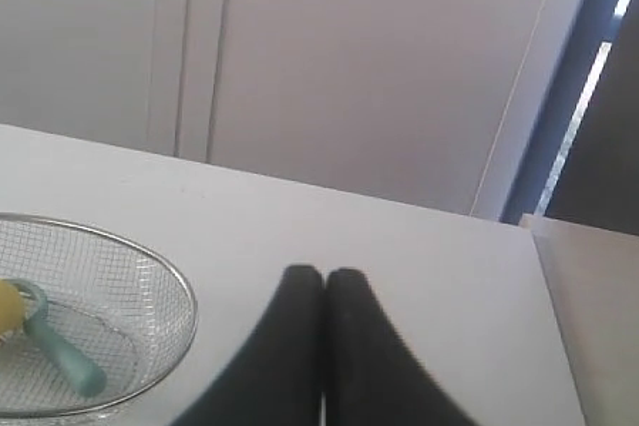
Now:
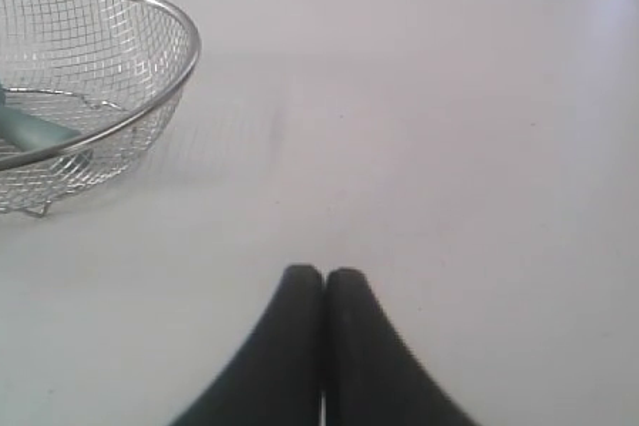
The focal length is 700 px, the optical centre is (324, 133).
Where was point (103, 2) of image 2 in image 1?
[136, 255]
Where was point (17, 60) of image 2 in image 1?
[61, 278]
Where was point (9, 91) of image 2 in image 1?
[50, 304]
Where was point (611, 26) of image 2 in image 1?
[486, 338]
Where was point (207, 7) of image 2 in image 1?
[204, 243]
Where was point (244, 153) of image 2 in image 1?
hidden
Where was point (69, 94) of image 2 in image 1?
[93, 317]
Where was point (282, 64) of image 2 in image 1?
[250, 318]
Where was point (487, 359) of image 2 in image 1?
out of view
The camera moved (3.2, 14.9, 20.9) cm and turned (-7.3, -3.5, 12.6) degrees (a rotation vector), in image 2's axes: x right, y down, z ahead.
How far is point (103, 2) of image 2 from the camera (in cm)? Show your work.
Same point in image 1: (136, 255)
Lens distortion: small
Without the rotation = (136, 255) rotated by (7.3, 3.5, -12.6) degrees = (204, 196)
Shift in y = 196 - 2 = 194 px
Pixels from centre = 196 - 133 = 63 px
Depth = (focal length × move down - pixels from centre × move ahead) / shift = (700 × 14.9 - 63 × 20.9) / 194 = (10430 - 1316.7) / 194 = 9113.3 / 194 = 47.0 cm
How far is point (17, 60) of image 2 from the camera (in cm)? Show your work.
Same point in image 1: (61, 278)
Lens distortion: small
Without the rotation = (61, 278) rotated by (7.3, 3.5, -12.6) degrees = (140, 232)
Shift in y = 232 - 60 = 172 px
Pixels from centre = 232 - 133 = 99 px
Depth = (focal length × move down - pixels from centre × move ahead) / shift = (700 × 14.9 - 99 × 20.9) / 172 = (10430 - 2069.1) / 172 = 8360.9 / 172 = 48.6 cm
